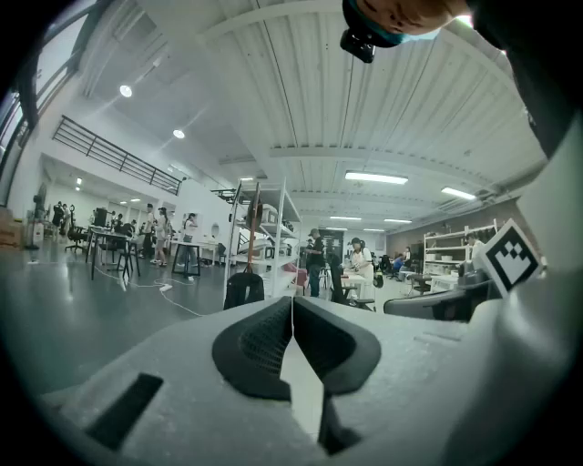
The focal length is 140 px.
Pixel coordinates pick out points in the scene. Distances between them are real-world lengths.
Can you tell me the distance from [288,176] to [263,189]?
1.89 m

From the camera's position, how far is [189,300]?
1598 mm

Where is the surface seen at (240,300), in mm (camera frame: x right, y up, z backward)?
(-368, -519, -908)

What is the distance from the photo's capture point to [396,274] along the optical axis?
183.65 inches

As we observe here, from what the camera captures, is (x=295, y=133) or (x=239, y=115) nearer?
(x=239, y=115)

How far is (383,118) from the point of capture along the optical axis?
52.83 inches

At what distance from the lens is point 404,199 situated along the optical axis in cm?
360.2

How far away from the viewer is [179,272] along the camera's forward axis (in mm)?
2619

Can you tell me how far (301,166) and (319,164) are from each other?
0.38 meters

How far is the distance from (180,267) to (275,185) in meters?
3.26

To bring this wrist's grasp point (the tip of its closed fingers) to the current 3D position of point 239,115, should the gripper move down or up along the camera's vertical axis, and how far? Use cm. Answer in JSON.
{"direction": "up", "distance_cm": 145.9}

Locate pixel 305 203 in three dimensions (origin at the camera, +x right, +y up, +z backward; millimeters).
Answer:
(496, 934, -4707)

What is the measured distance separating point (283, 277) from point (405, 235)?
17.668 feet

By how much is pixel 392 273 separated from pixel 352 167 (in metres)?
4.77

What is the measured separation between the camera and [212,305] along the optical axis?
164.7 centimetres

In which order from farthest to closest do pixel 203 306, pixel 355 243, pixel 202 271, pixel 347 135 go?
pixel 202 271 → pixel 355 243 → pixel 347 135 → pixel 203 306

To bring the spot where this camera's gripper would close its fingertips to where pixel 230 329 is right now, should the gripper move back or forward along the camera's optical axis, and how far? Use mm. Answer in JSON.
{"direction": "back", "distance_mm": 51}

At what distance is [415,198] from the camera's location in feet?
11.29

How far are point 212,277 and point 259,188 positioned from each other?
9.704 feet

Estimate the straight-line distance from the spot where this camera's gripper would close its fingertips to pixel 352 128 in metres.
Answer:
2.36

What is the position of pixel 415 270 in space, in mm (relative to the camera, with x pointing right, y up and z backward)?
(4969, -1629, -4259)

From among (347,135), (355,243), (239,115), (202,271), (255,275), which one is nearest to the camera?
(255,275)

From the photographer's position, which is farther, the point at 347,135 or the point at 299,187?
the point at 299,187

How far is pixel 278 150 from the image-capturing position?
87.24 inches

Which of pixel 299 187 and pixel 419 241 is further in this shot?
pixel 419 241

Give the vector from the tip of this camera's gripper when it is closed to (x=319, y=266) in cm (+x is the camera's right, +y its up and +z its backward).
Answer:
(62.4, -76.5, -290.5)

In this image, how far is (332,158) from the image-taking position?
2106mm
